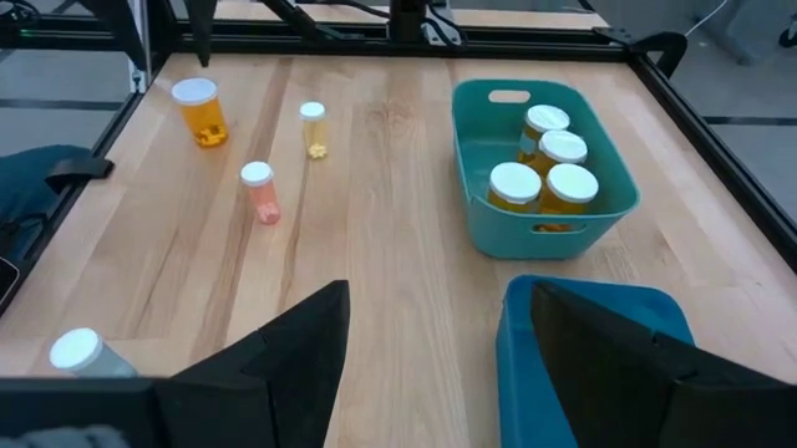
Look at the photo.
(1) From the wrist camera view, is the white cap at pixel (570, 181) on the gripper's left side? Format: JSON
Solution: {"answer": false}
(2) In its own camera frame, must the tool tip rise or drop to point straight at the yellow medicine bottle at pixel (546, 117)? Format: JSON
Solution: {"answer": "up"}
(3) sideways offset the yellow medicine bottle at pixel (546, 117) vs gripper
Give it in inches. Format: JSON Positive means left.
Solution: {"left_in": -5.6}
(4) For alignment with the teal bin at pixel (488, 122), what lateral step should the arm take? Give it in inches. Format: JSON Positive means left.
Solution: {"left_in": -3.7}
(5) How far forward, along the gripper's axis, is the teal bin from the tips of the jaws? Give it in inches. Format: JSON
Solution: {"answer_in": 15.7}
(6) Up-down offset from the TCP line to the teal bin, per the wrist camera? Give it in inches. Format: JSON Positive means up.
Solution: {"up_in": 0.1}
